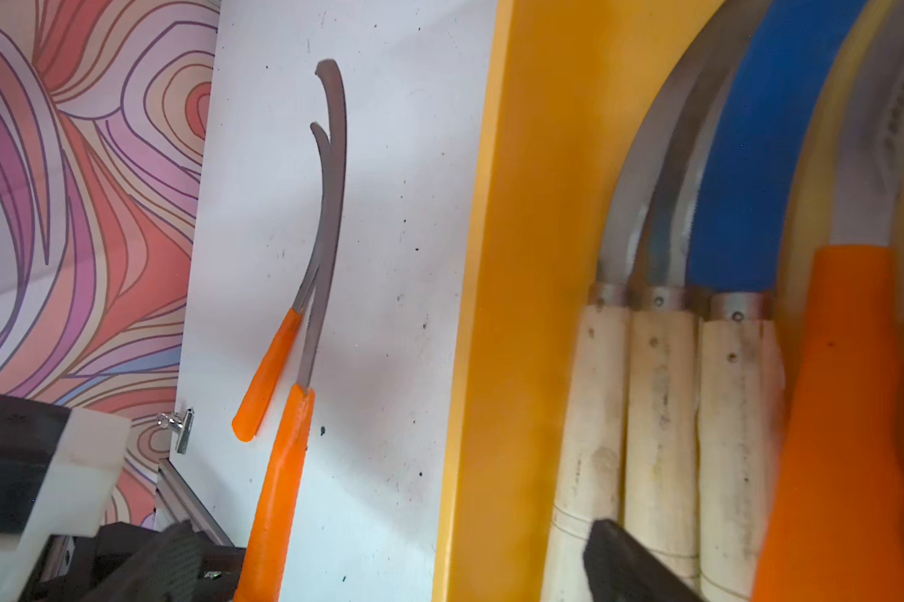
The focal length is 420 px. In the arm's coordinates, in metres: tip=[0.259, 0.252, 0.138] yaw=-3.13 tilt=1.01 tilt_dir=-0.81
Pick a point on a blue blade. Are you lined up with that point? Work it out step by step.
Blue blade: at (813, 12)
Where the gripper would land if it went straight down: (587, 489)
Error right in the image ≈ 0.084 m
Error up in the image ≈ 0.150 m
Image right, in the arm's axes = (cos(yaw), sin(yaw)) = (cos(-3.13), sin(-3.13)) = (-1.000, -0.012)
Image up, in the arm's axes = (-sin(yaw), cos(yaw)) = (0.012, -1.000)
Move = error right × image right + error up × image up = 0.084 × (-1.000, -0.012) + 0.150 × (0.012, -1.000) = (-0.082, -0.151) m
New position = tip + move = (0.259, 0.252) + (-0.082, -0.151) = (0.177, 0.101) m
Length of the move = √((-0.082)² + (-0.151)²) = 0.172 m
Lined up (within 0.02 m)? 0.172 ≥ 0.02, so no
